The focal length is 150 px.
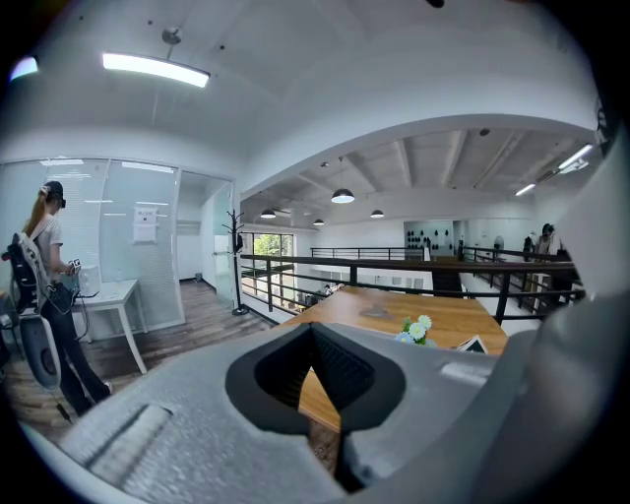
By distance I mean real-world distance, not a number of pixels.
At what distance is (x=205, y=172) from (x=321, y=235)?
7595mm

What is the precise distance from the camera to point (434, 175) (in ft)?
14.691

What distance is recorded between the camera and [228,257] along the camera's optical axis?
8.239 feet

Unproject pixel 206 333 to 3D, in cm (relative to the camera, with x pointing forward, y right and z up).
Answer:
(164.8, -149.1, -117.5)

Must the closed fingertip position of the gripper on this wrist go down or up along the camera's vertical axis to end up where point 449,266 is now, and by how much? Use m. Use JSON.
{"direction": "down", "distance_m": 0.076}

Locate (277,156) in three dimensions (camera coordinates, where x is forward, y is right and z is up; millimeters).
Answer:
(1996, -543, 1407)

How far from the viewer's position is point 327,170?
185.84 inches

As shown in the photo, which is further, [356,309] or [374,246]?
[374,246]

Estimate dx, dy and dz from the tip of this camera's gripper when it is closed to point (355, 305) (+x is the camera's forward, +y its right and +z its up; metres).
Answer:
(0.757, 0.255, -0.296)

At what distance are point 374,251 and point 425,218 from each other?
9.872 feet

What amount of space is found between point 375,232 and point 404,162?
13.001 ft

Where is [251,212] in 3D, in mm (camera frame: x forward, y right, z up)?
(6017, -2647, 1596)

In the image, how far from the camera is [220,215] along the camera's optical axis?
2.769 metres

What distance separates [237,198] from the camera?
8.317ft

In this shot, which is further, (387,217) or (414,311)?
(387,217)

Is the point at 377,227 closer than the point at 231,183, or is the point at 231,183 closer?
the point at 231,183

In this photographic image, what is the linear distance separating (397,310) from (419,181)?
22.318ft

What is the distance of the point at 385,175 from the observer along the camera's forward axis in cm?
507.6

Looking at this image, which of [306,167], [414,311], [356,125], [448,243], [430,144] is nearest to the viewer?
[414,311]

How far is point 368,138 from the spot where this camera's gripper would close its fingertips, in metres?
1.686

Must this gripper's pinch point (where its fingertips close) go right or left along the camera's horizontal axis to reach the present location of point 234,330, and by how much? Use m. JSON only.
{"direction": "left", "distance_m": 1.126}

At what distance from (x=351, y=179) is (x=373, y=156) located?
4.793 feet

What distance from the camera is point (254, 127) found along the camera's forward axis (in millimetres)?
2451

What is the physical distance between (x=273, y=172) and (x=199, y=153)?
1.453 meters

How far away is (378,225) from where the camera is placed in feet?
23.990

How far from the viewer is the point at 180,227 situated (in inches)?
160.12

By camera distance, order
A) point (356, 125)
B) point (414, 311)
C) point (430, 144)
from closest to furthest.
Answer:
point (414, 311)
point (356, 125)
point (430, 144)
